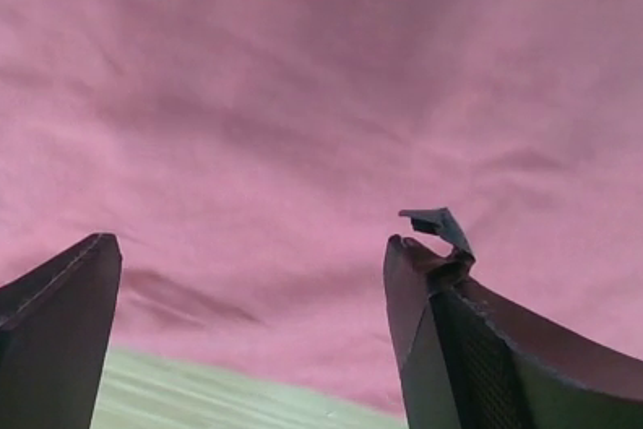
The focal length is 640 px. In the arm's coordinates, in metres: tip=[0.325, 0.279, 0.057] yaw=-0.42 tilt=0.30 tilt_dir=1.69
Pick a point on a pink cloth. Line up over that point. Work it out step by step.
Pink cloth: at (220, 23)
Where the gripper would land: (272, 155)
Offset right in the picture ≈ -0.014 m
Offset up in the picture ≈ 0.039 m
Picture right, in the arm's axes = (cos(yaw), sin(yaw)) = (cos(-0.42), sin(-0.42)) = (0.913, -0.408)
Picture up, in the arm's axes = (-sin(yaw), cos(yaw)) = (0.408, 0.913)
Move = offset right * picture right + offset up * picture up = -0.014 * (0.913, -0.408) + 0.039 * (0.408, 0.913) = (0.003, 0.041) m
Target = tip + move = (0.325, 0.279) + (0.003, 0.041) = (0.328, 0.320) m
Length of the move = sqrt(0.003^2 + 0.041^2) = 0.041 m
Lined up to begin with (within 0.02 m)? 0.041 >= 0.02, so no
